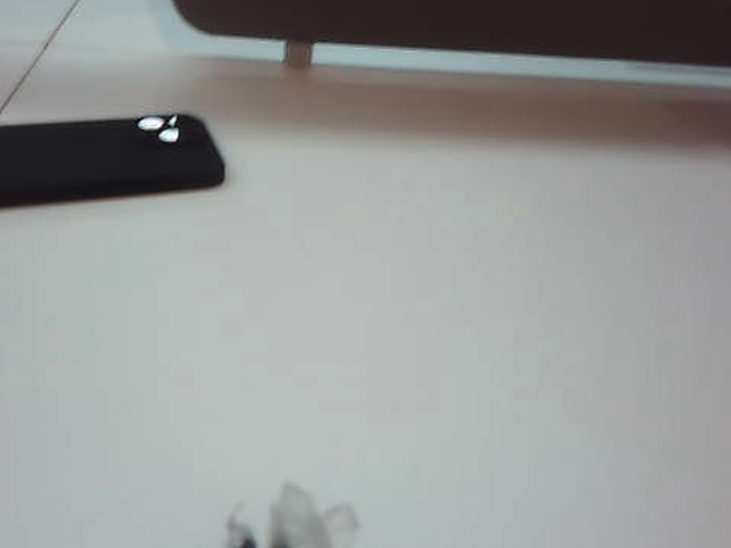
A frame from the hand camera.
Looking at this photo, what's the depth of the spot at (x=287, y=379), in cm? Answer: 28.8 centimeters
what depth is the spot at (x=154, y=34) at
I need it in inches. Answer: 23.6 inches
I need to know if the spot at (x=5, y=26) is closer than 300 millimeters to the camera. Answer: no
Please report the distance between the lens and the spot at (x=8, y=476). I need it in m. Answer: 0.235 meters
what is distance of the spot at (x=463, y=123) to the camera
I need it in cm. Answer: 51.9 centimeters
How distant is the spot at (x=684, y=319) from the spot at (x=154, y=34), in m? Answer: 0.476 meters
